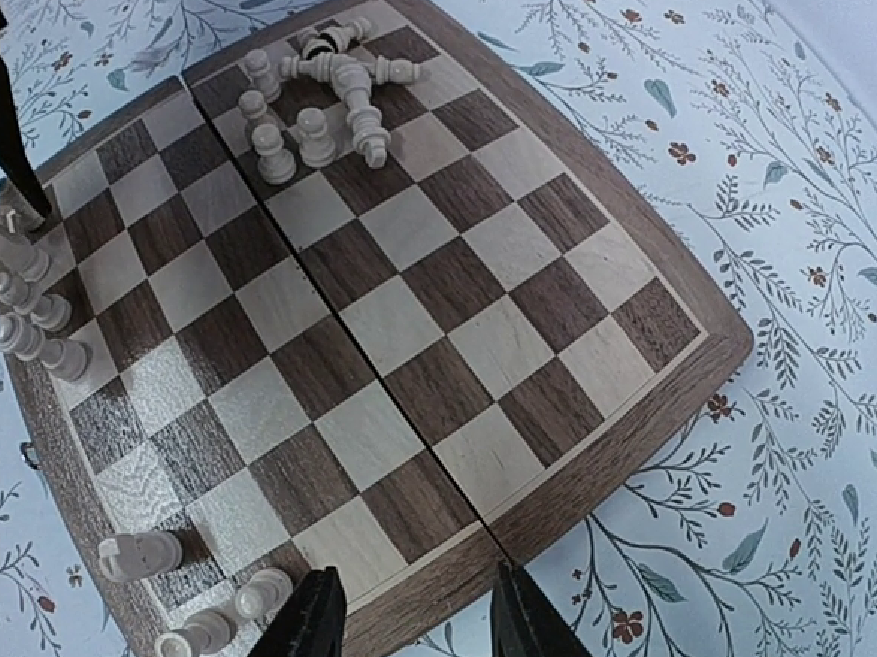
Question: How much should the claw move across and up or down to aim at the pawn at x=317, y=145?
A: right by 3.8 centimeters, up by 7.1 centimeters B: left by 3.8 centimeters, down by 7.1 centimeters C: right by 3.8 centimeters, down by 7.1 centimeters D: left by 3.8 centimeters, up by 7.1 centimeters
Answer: D

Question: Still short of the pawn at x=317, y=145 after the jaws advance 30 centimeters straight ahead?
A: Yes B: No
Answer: B

